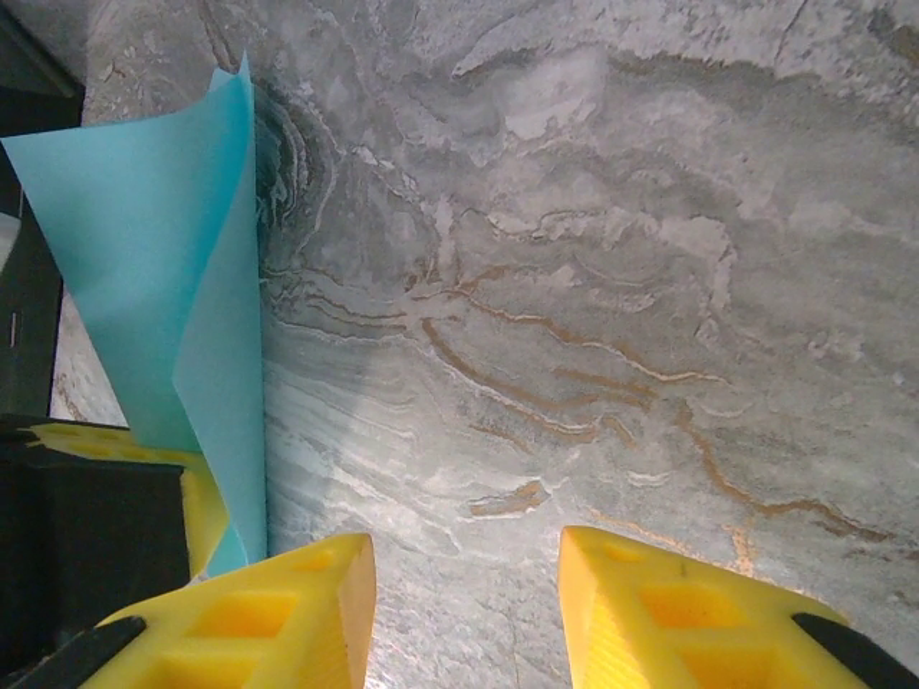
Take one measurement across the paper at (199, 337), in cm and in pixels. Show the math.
True size ≈ 14.2 cm
Endpoints: (130, 122), (265, 539)
Apparent size = sqrt((265 - 130)^2 + (539 - 122)^2) = 438 px
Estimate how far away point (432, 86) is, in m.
0.14
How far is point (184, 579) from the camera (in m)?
0.16
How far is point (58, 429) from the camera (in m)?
0.17
